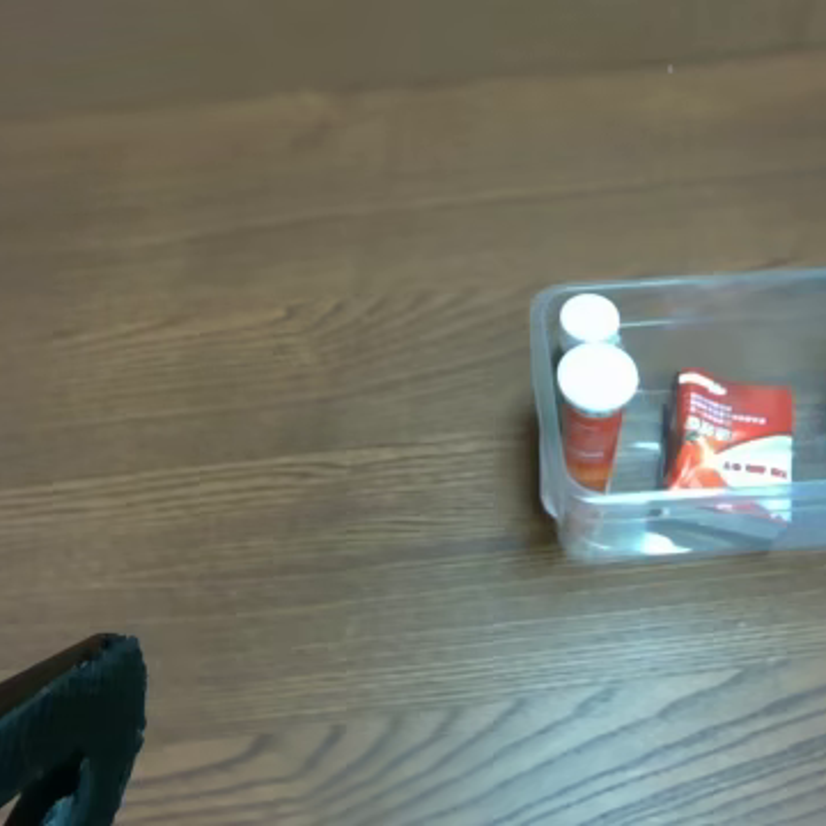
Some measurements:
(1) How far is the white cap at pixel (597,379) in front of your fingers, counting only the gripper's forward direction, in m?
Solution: 0.224 metres
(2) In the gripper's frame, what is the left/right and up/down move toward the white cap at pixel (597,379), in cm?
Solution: right: 4.4 centimetres, down: 5.5 centimetres
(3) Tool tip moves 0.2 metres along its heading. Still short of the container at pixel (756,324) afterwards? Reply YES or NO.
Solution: YES
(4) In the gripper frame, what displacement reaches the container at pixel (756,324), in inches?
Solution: right: 6.0 inches, down: 2.8 inches, forward: 13.5 inches
